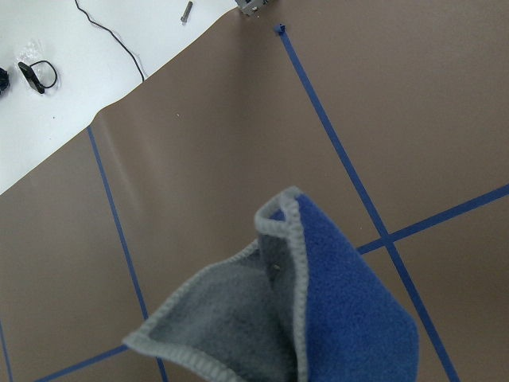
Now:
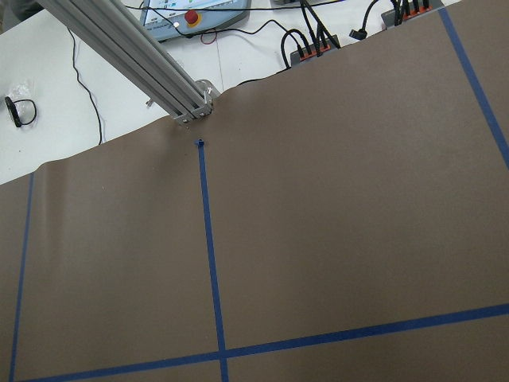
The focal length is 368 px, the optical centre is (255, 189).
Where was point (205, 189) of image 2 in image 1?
[305, 77]
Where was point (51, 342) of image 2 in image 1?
[180, 283]
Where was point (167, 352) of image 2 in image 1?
hidden
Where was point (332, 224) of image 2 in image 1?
[481, 65]
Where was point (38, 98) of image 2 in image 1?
[51, 56]
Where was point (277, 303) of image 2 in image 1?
[438, 170]
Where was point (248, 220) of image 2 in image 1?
[371, 93]
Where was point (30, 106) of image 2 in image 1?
[46, 67]
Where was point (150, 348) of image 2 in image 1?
hidden
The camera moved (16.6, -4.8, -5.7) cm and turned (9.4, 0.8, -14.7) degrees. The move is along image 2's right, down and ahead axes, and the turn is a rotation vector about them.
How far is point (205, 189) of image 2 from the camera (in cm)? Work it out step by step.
Same point in image 1: (305, 77)
Lens distortion: small
Without the rotation = (305, 77) rotated by (-9.4, -0.8, 14.7) degrees = (317, 155)
Disparity in x = 317 - 205 = 112 px
Pixels from centre = 317 - 255 = 62 px
Depth = (focal length * move right - pixels from centre * move ahead) / disparity = (368 * 16.6 - 62 * (-5.7)) / 112 = (6108.8 - (-353.4)) / 112 = 6462.2 / 112 = 57.7 cm
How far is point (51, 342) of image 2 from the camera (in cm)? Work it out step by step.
Same point in image 1: (180, 283)
Lens distortion: small
Without the rotation = (180, 283) rotated by (-9.4, -0.8, 14.7) degrees = (140, 326)
Disparity in x = 140 - 51 = 89 px
Pixels from centre = 140 - 255 = -115 px
Depth = (focal length * move right - pixels from centre * move ahead) / disparity = (368 * 16.6 - (-115) * (-5.7)) / 89 = (6108.8 - 655.5) / 89 = 5453.3 / 89 = 61.3 cm
